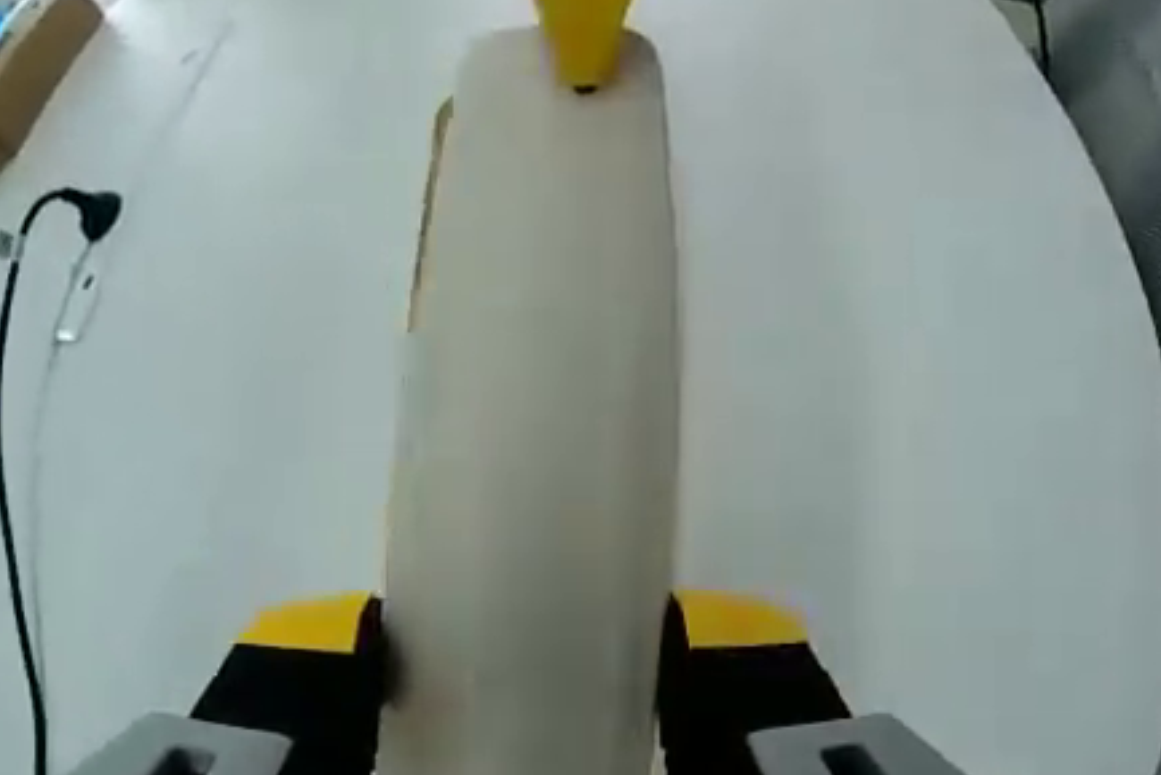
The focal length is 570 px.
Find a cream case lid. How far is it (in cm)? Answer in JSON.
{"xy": [526, 497], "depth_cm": 9.7}
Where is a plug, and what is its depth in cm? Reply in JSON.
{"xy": [100, 213], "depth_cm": 29.1}
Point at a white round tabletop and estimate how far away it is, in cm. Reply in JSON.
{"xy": [883, 360], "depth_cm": 17.0}
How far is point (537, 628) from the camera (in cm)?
9.0
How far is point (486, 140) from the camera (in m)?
0.125
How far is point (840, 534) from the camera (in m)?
0.151
